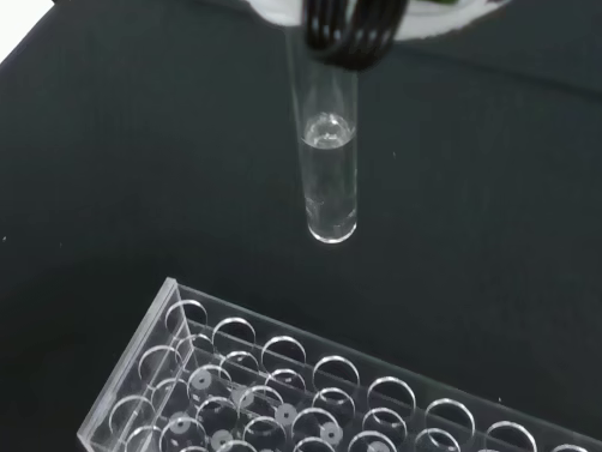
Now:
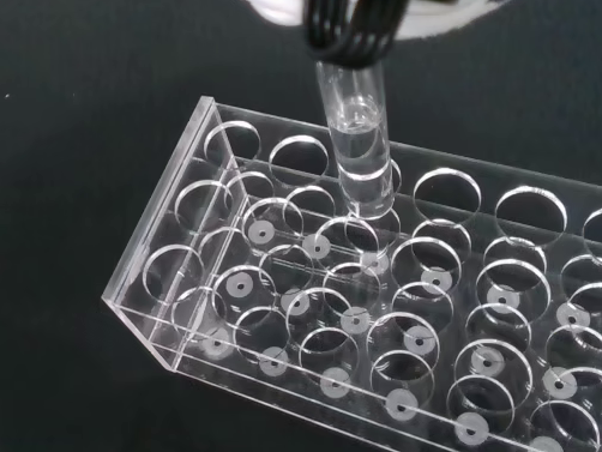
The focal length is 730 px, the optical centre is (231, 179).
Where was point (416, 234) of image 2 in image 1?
[320, 397]
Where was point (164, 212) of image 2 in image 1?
[131, 367]
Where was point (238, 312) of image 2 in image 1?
[176, 447]
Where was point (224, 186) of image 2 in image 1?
[175, 349]
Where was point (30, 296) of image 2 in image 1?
[6, 417]
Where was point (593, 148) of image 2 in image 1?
[458, 342]
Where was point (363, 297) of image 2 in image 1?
[275, 446]
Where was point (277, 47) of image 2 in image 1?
[230, 226]
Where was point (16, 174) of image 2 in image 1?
[4, 308]
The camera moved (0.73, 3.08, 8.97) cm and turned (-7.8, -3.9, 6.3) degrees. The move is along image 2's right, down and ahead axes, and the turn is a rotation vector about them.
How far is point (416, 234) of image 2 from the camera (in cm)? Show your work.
Match in image 1: (320, 397)
Lens distortion: small
Corrected for the turn = (320, 397) rotated by (7.8, 3.9, -6.3) degrees = (385, 281)
Parallax in y = 281 - 234 = 47 px
Pixels from centre = 281 - 179 = 102 px
Depth = (focal length * move down - pixels from centre * move ahead) / parallax = (730 * 3.08 - 102 * 8.97) / 47 = (2248.4 - 914.94) / 47 = 1333.46 / 47 = 28.4 cm
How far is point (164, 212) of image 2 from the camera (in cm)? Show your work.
Match in image 1: (131, 367)
Lens distortion: small
Corrected for the turn = (131, 367) rotated by (7.8, 3.9, -6.3) degrees = (198, 270)
Parallax in y = 270 - 212 = 58 px
Pixels from centre = 270 - 179 = 91 px
Depth = (focal length * move down - pixels from centre * move ahead) / parallax = (730 * 3.08 - 91 * 8.97) / 58 = (2248.4 - 816.27) / 58 = 1432.13 / 58 = 24.7 cm
